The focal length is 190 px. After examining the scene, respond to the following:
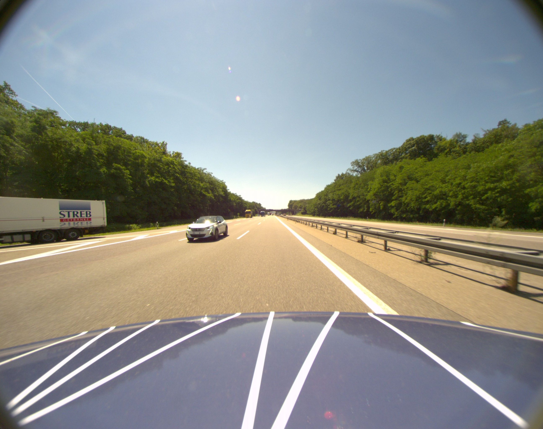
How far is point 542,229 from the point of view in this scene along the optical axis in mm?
23496

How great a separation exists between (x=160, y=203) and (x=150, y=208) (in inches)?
82.7

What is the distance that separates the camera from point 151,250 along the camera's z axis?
9514 mm

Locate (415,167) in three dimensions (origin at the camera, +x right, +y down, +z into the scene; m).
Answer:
(31.14, -10.68, 41.44)

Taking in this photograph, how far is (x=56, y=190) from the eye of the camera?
2431cm

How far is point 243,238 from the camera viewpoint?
13345 mm

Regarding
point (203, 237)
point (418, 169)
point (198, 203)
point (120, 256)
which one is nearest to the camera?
point (120, 256)

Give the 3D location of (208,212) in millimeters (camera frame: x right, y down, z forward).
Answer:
(-21110, -1333, 62894)

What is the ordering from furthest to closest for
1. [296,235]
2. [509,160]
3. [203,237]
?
1. [509,160]
2. [296,235]
3. [203,237]

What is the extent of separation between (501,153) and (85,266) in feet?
162

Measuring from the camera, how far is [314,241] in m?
10.7

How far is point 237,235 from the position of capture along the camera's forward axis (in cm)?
1533

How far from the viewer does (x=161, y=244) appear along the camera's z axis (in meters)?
11.4

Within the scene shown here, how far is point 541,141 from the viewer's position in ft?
73.8

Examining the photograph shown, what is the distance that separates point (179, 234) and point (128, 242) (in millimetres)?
4547

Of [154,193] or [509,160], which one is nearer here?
[509,160]

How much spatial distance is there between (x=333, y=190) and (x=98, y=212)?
239ft

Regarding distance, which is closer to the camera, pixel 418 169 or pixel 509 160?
pixel 509 160

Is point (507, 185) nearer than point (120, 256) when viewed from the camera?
No

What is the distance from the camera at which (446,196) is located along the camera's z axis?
36.0 meters

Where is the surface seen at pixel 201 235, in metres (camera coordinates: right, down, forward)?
(-4.20, 1.13, 11.19)

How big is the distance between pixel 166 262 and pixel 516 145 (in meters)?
40.3

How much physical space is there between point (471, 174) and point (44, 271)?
4398 centimetres
